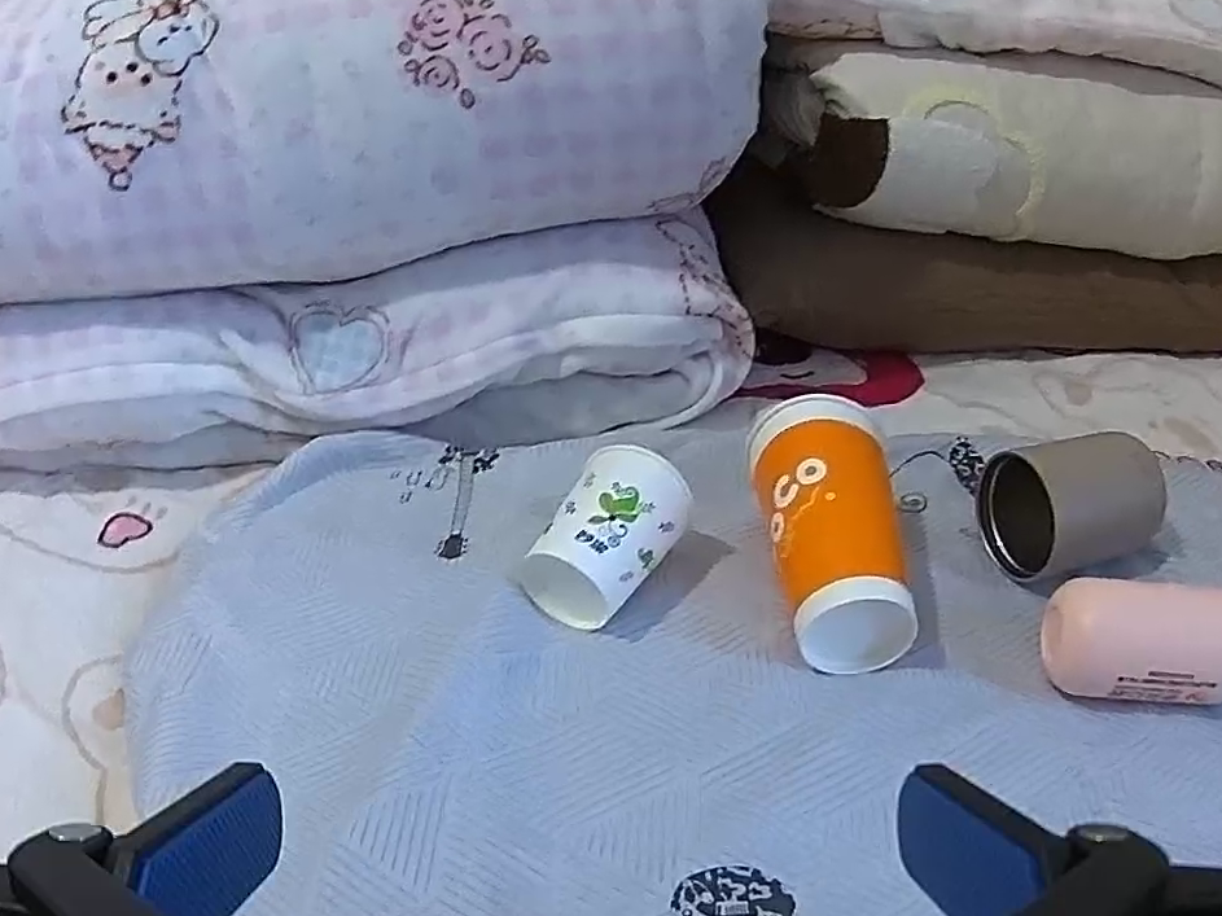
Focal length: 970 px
The estimated depth of the grey cup located at (1068,504) from the camera is 47.0 cm.
Width-wise, the white cup located at (621,516) comes in at 5.7 cm.
A gripper closing on the tall orange cup located at (815,451) needs an opening of about 6.5 cm.
Of the blue cloth located at (542,825) and the white cup located at (621,516), the camera is closer to the blue cloth.
At full length, the white cup located at (621,516) measures close to 9.9 cm.
